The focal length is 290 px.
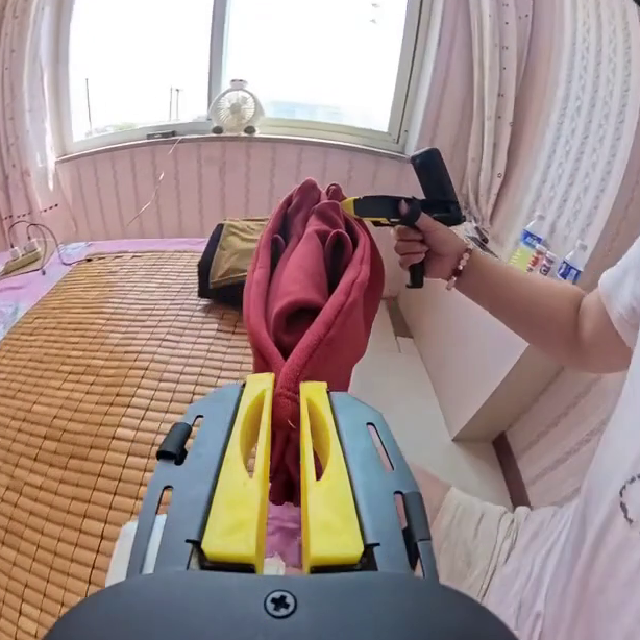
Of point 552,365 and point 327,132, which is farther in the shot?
point 327,132

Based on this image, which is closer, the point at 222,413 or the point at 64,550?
the point at 222,413

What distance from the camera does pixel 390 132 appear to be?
1.507m

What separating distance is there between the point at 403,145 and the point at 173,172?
124.9cm

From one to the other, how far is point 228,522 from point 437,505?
333 mm

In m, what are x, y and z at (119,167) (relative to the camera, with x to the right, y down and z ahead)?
(-1.060, -0.897, 1.288)

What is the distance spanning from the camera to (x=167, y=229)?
1.544 m

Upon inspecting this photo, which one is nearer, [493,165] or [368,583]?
[368,583]

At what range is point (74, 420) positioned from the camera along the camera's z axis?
1.304ft

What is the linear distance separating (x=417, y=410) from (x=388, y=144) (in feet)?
4.613

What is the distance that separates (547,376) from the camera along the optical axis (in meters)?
0.861

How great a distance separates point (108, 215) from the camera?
143.0 cm

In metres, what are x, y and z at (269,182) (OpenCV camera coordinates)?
(-0.249, -0.725, 1.460)

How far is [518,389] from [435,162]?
0.895 metres

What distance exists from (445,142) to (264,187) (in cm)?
98.2

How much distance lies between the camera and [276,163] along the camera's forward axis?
4.612 ft

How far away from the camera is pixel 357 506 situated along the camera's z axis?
6.4 centimetres

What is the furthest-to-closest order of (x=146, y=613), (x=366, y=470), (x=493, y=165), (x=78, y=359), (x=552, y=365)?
(x=493, y=165) > (x=552, y=365) > (x=78, y=359) > (x=366, y=470) > (x=146, y=613)

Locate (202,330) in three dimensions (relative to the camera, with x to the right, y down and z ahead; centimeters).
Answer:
(-26.9, 1.9, 64.4)

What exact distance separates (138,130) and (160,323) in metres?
1.412

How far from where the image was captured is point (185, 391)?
0.498 meters

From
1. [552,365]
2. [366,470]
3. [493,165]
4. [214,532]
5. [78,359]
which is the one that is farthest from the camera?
[493,165]

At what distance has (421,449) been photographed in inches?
41.28
